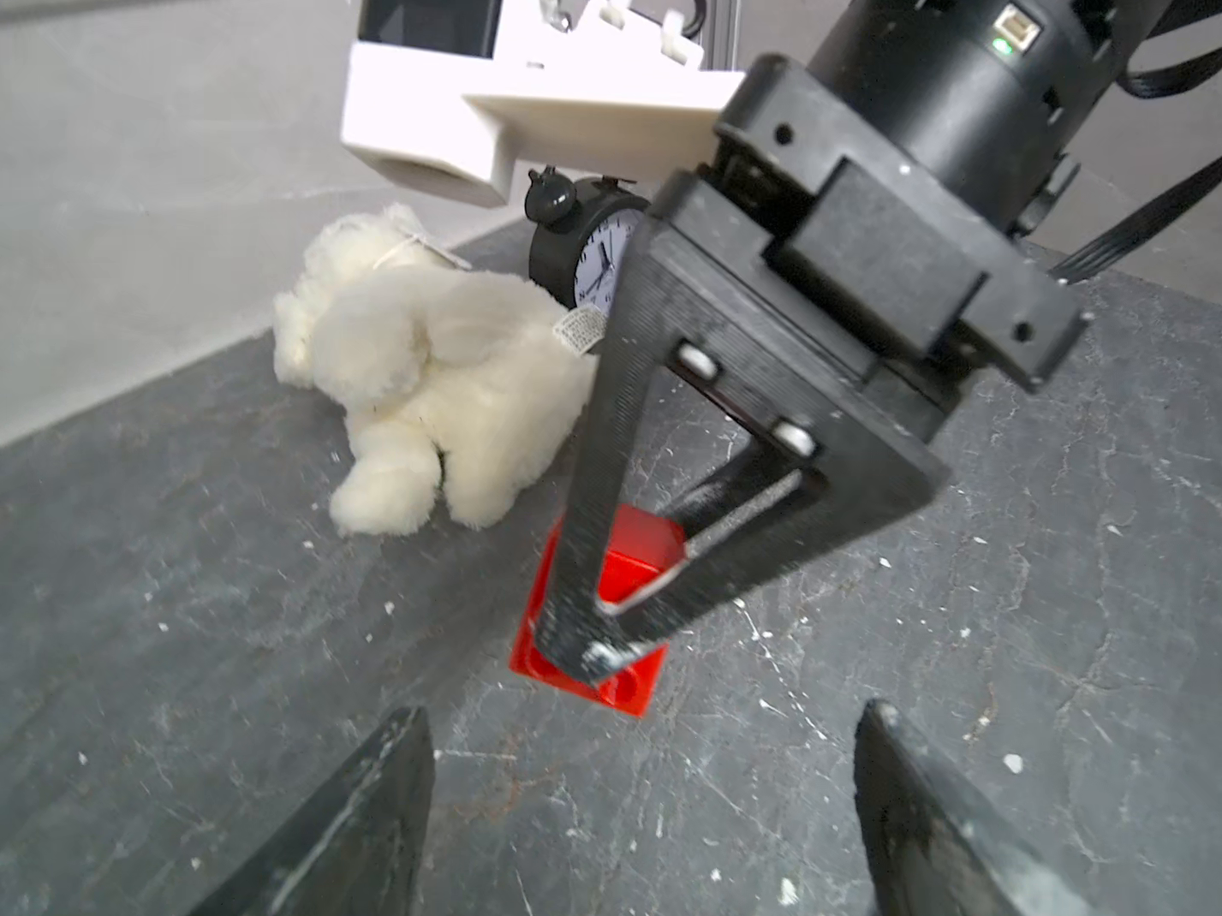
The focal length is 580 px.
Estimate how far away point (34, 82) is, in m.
0.356
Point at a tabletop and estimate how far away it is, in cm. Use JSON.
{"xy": [88, 639], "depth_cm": 29.2}
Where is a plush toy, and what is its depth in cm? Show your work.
Pixel: (435, 356)
Edges: (334, 521), (478, 270)
Size in pixels = √((478 - 334)² + (521 - 270)²) = 289 px
Real size ≈ 13.8 cm
Depth = focal length · real size / size in pixels = 580 · 13.8 / 289 = 27.7 cm
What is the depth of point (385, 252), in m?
0.373
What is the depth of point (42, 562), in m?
0.324
